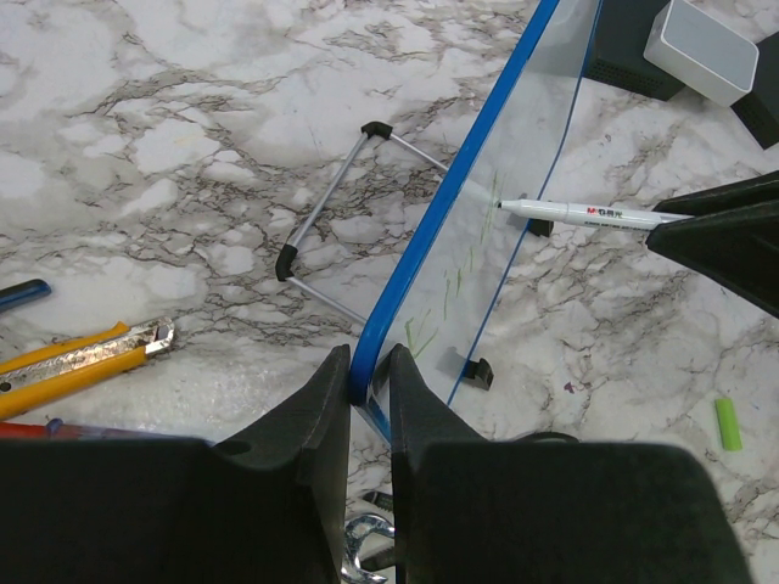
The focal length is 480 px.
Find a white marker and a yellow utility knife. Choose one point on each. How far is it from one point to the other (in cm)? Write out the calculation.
White marker: pixel (586, 215), depth: about 21.1 cm
Yellow utility knife: pixel (41, 376), depth: about 27.4 cm
Difference in the image plane: about 30.1 cm
Depth difference = 27.4 - 21.1 = 6.3 cm
Total distance = sqrt(difference in the image plane^2 + depth difference^2) = sqrt(30.1^2 + 6.3^2) = 30.8 cm
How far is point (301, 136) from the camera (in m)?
0.368
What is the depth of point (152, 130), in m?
0.341
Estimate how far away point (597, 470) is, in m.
0.033
